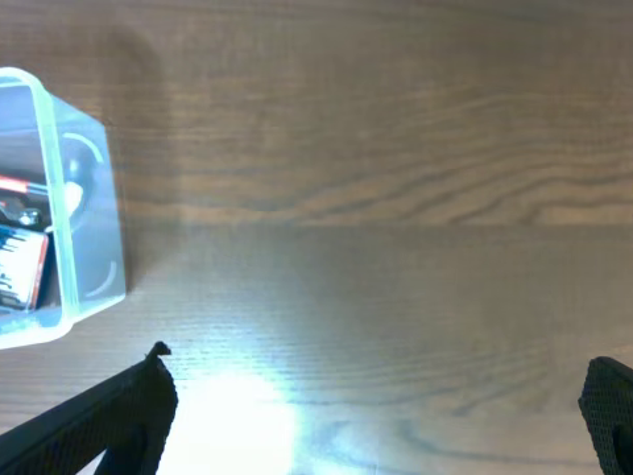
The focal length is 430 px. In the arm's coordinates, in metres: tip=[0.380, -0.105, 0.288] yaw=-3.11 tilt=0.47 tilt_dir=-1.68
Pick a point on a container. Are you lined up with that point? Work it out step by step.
Container: at (4, 126)
Going straight down, the gripper lands at: (353, 284)
Offset right in the image ≈ -0.308 m
Offset up in the image ≈ 0.138 m
Image right, in the arm's axes = (cos(yaw), sin(yaw)) = (cos(-3.11), sin(-3.11)) = (-1.000, -0.032)
Image up, in the arm's axes = (-sin(yaw), cos(yaw)) = (0.032, -1.000)
Move = offset right * image right + offset up * image up = -0.308 * (-1.000, -0.032) + 0.138 * (0.032, -1.000) = (0.312, -0.128) m
Goal = tip + move = (0.380, -0.105) + (0.312, -0.128) = (0.692, -0.233) m
Length of the move = sqrt(0.312^2 + (-0.128)^2) = 0.337 m
Lined up (within 0.02 m)? 0.337 >= 0.02, so no
